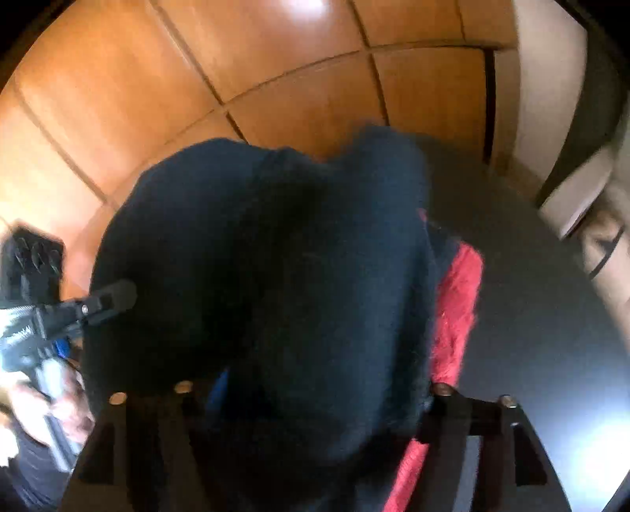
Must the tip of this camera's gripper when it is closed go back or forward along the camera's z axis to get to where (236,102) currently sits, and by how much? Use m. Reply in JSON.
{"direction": "forward", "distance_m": 0.305}

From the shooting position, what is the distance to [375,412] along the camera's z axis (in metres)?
0.07

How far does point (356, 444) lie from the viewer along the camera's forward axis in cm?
6.8

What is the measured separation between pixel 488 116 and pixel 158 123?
966 mm

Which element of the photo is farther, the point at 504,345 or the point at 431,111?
the point at 431,111

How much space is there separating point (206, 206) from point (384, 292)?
11.8cm

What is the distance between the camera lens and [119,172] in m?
0.45

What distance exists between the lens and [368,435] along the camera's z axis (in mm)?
70

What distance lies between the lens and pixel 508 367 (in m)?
0.19

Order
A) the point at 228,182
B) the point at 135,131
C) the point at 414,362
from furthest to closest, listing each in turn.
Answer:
the point at 135,131 > the point at 228,182 > the point at 414,362

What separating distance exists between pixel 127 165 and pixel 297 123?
1.520 feet

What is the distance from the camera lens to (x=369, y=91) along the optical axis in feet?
1.55

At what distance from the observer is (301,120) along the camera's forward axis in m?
0.51

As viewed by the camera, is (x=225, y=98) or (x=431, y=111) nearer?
(x=225, y=98)

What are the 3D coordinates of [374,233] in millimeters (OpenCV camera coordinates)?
(22, -15, 87)

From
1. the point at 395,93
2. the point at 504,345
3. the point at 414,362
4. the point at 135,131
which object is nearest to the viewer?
the point at 414,362

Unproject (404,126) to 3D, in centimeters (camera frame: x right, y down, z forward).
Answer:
(25.5, -41.9, 55.4)

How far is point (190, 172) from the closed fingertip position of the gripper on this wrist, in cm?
13.9

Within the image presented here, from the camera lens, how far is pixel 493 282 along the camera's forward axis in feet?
0.79

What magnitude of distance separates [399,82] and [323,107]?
22.2 centimetres

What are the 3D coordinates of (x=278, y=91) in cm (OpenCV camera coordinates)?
(-8.4, -42.6, 44.0)

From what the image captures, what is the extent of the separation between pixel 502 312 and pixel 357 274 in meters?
0.25

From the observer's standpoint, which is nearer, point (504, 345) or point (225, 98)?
point (504, 345)

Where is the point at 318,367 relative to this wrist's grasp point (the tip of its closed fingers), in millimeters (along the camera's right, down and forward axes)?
(0, -5, -52)

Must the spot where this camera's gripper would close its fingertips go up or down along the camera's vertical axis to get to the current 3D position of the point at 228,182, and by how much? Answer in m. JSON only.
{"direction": "up", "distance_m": 0.096}

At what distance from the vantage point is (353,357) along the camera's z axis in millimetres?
76

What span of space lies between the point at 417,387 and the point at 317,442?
0.04 m
